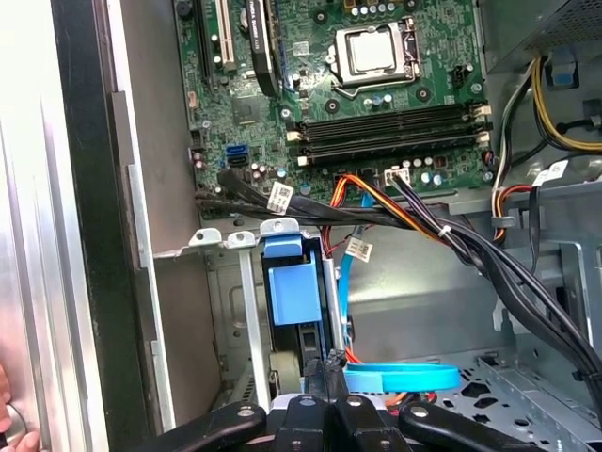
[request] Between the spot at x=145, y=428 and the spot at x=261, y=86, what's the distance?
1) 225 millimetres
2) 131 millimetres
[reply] 1)
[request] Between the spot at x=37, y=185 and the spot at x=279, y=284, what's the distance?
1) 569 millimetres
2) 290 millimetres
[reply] 2)
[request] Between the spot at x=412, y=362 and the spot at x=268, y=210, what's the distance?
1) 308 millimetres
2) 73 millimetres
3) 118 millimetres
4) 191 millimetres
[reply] 4)
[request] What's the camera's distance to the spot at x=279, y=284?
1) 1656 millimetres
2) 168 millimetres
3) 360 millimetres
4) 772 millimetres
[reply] 2)
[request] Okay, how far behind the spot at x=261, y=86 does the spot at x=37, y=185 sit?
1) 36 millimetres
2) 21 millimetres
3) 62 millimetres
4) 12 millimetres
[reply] 3)
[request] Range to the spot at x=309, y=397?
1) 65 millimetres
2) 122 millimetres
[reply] 2)
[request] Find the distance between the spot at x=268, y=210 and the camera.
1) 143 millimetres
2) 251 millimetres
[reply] 2)
